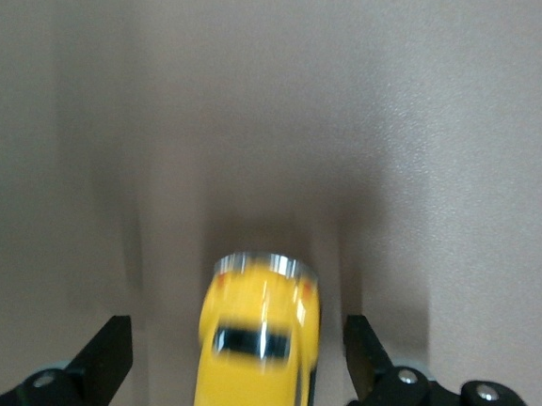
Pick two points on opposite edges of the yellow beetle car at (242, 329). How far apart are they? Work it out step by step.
True size ≈ 4.1 cm
Edges: (199, 327), (318, 335)
Size in the image = √((318 - 199)² + (335 - 327)²) = 119 px
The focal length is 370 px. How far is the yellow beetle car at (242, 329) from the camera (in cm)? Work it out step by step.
Distance = focal length · true size / size in the image = 370 · 4.1 / 119 = 12.7 cm
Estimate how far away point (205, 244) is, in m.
0.15
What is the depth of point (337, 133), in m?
0.14
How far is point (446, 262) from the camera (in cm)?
13.5
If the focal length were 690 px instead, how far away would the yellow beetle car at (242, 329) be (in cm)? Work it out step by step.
Distance = focal length · true size / size in the image = 690 · 4.1 / 119 = 23.8 cm
